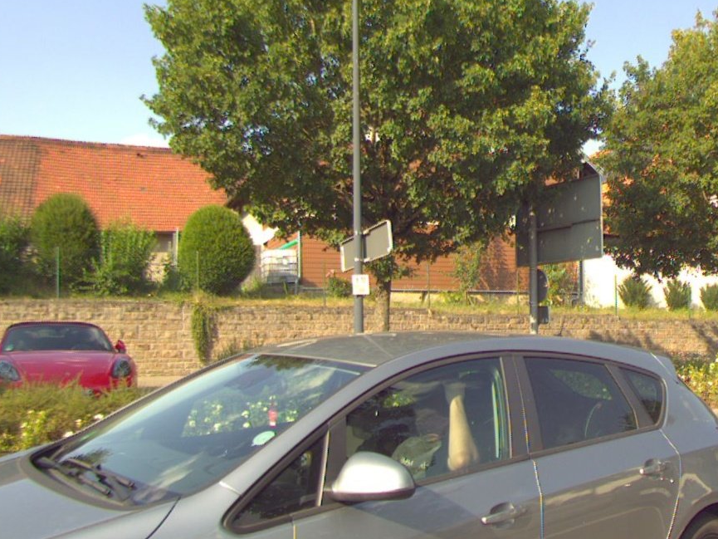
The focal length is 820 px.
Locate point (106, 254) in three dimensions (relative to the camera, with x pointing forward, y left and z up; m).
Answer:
(22.70, 6.50, 0.34)

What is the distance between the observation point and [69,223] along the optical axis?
73.6 feet

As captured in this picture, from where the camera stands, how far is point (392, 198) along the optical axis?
1430 centimetres

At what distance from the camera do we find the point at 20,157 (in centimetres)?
4219

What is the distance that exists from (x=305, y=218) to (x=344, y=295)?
12.5 metres

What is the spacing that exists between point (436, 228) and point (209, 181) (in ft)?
12.8

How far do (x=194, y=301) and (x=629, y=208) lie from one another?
36.5 feet

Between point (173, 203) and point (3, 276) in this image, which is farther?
point (173, 203)

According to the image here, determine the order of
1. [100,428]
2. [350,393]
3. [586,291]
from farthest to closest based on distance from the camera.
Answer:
[586,291], [100,428], [350,393]

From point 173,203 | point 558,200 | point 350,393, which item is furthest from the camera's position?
point 173,203

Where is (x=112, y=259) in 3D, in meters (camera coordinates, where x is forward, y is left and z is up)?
(22.48, 6.29, 0.20)

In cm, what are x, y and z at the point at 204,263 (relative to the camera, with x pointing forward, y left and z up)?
(2306, 408, 13)

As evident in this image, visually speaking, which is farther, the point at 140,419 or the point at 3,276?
the point at 3,276

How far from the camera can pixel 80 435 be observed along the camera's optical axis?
143 inches

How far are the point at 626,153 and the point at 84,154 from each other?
3276 cm

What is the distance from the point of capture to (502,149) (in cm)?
1248

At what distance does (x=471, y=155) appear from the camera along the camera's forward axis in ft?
39.4

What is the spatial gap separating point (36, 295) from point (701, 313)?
66.7 feet

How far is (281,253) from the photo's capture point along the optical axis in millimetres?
26385

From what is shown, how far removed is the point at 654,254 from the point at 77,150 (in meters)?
33.2

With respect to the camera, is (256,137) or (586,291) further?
(586,291)

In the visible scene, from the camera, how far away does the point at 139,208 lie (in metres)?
39.7

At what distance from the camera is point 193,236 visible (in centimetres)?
2316
